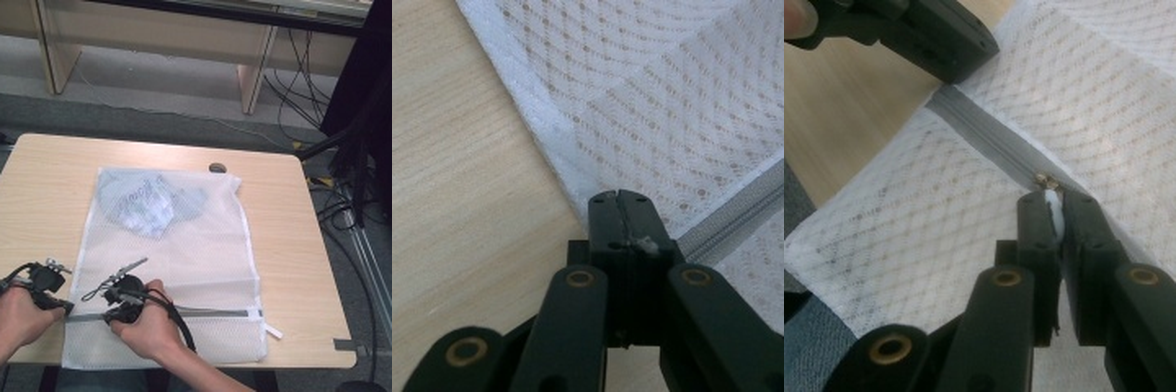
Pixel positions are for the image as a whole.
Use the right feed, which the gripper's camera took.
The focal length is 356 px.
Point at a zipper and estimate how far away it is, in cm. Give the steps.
Location: (987, 136)
Opposite edges: (994, 163), (1017, 133)
Size in pixels = √((1017 - 994)² + (163 - 133)²) = 38 px
Actual size ≈ 1.5 cm
Distance = focal length · actual size / size in pixels = 356 · 1.5 / 38 = 14.1 cm
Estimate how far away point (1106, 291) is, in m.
0.072
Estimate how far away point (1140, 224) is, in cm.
12.5
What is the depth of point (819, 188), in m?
0.162
